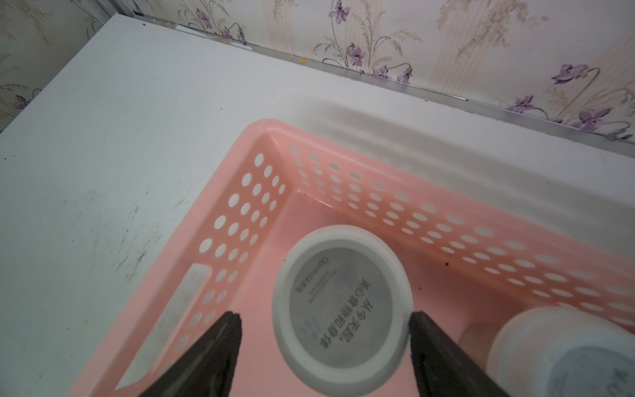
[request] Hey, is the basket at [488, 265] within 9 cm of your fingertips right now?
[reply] No
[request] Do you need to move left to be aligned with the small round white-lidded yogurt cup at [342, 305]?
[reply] No
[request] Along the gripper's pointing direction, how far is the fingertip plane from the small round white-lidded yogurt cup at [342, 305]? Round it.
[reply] Roughly 1 cm
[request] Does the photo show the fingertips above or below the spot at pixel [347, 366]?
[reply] Above
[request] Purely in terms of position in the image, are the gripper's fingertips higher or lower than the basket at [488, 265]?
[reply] Lower
